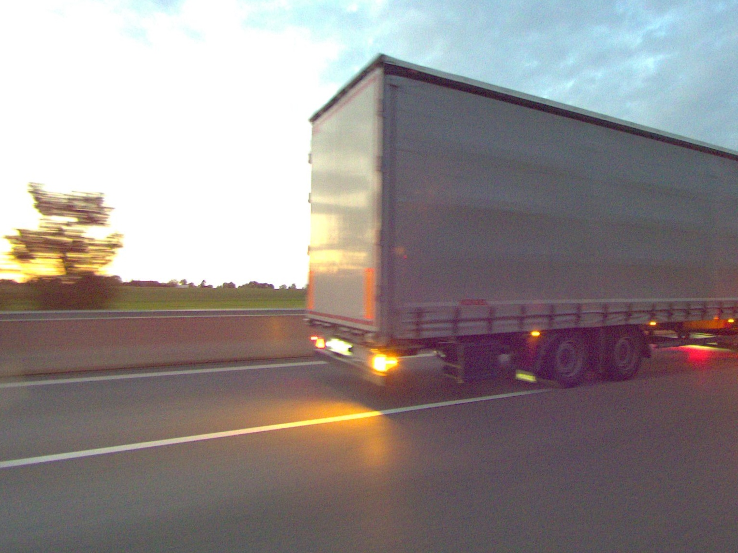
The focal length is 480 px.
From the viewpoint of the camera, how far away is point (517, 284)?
20.5 feet

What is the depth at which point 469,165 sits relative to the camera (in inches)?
231

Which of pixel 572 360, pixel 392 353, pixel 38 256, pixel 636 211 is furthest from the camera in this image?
pixel 38 256

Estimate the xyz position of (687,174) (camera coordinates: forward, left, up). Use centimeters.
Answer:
(789, -552, 171)

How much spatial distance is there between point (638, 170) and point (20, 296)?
1180 inches

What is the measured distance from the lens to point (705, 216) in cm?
821

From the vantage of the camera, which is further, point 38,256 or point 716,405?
point 38,256

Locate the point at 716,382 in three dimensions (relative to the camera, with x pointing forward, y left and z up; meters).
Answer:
(7.26, -5.62, -1.64)

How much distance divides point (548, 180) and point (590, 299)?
6.01 feet

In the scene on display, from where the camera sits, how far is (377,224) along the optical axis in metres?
5.33

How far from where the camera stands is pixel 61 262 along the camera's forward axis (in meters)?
26.4

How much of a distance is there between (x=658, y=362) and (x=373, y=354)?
684 centimetres

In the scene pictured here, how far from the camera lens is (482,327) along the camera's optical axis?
5910mm

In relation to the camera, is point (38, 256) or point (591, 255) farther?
point (38, 256)

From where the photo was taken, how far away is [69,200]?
28041 millimetres

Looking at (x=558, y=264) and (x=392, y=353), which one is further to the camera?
(x=558, y=264)

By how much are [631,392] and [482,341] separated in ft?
8.18

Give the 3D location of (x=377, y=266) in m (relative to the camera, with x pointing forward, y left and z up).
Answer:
(5.38, -0.10, 0.11)

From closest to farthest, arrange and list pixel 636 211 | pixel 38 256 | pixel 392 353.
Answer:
pixel 392 353
pixel 636 211
pixel 38 256

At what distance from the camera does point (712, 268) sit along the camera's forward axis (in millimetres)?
8325

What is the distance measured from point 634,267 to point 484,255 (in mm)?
3084

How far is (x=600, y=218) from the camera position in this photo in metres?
6.86

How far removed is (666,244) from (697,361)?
3.16 meters
